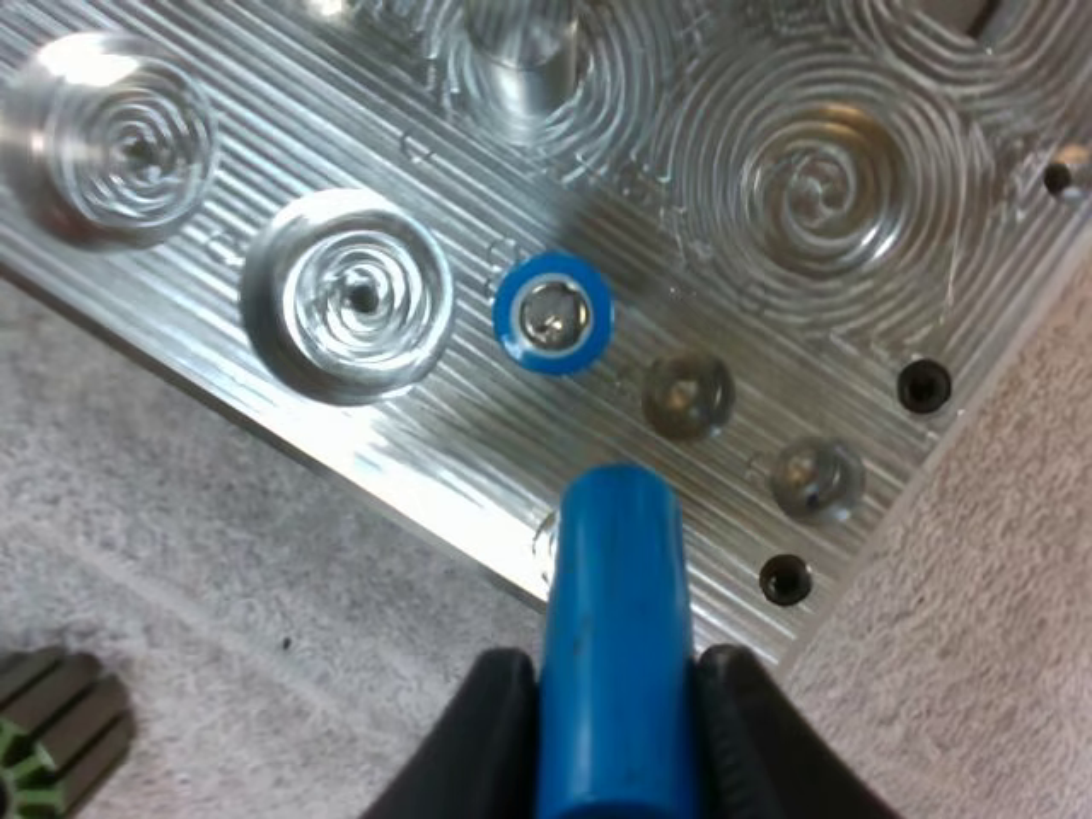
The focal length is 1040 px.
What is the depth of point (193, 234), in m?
0.198
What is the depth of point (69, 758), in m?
0.237
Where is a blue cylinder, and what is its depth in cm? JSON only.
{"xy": [616, 741], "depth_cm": 9.0}
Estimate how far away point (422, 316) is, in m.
0.201
